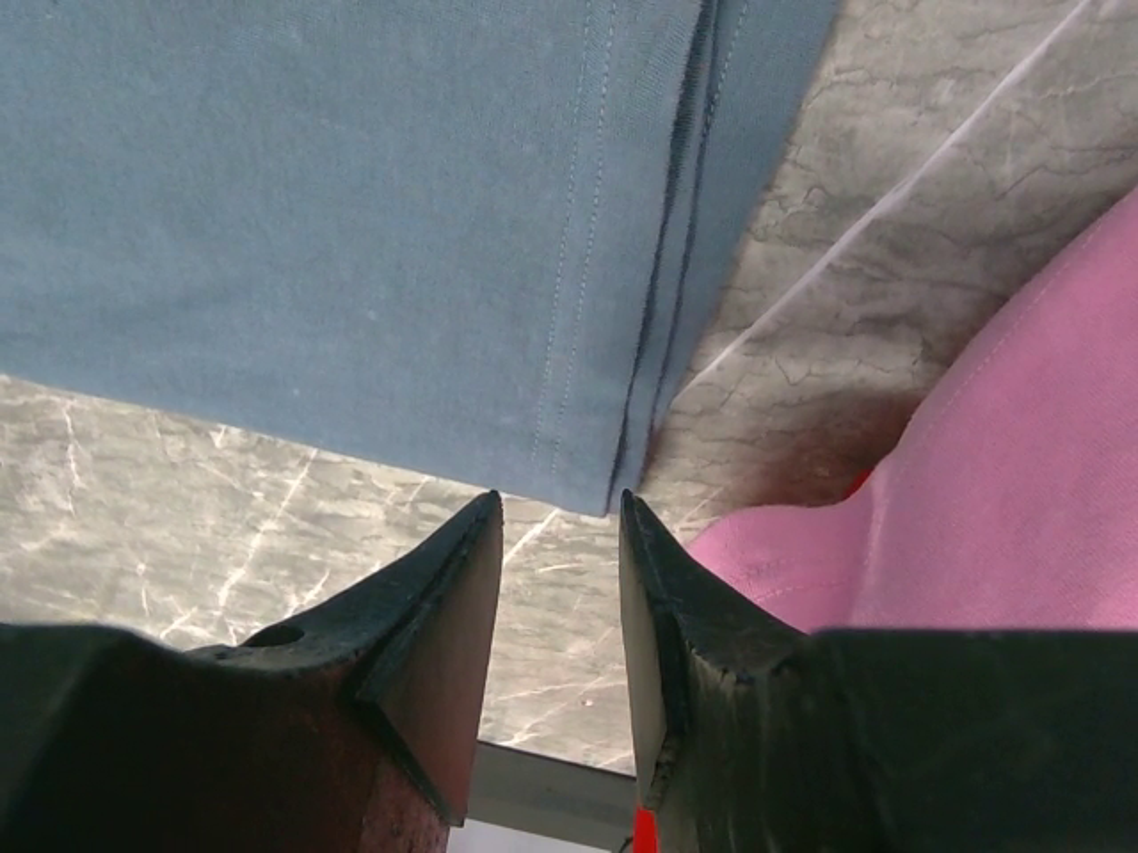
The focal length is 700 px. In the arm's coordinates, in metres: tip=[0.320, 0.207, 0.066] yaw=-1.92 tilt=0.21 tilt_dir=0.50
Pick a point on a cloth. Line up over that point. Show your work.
Cloth: pixel (420, 235)
Where the gripper would land: (596, 363)
Error right in the picture ≈ -0.043 m
Error up in the picture ≈ 0.034 m
Picture right, in the arm's axes = (cos(yaw), sin(yaw)) = (cos(-1.92), sin(-1.92)) = (-0.342, -0.940)
Picture up, in the arm's axes = (-sin(yaw), cos(yaw)) = (0.940, -0.342)
Move = error right · picture right + error up · picture up = -0.043 · (-0.342, -0.940) + 0.034 · (0.940, -0.342) = (0.047, 0.029) m
New position = tip + move = (0.320, 0.207) + (0.047, 0.029) = (0.367, 0.236) m
Distance to move = √(0.047² + 0.029²) = 0.055 m
Already lined up (within 0.02 m)? 0.055 ≥ 0.02, so no
